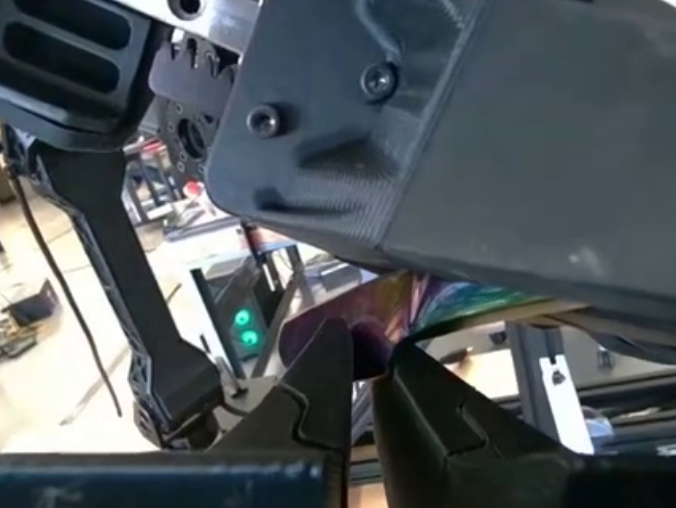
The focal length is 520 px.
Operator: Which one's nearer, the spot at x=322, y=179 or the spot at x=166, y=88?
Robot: spot at x=322, y=179
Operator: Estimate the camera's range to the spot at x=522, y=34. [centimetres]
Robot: 6.3
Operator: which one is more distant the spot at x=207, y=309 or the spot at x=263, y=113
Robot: spot at x=207, y=309
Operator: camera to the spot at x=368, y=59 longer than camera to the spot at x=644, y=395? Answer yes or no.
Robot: no
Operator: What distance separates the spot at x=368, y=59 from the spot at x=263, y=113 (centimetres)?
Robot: 1.9
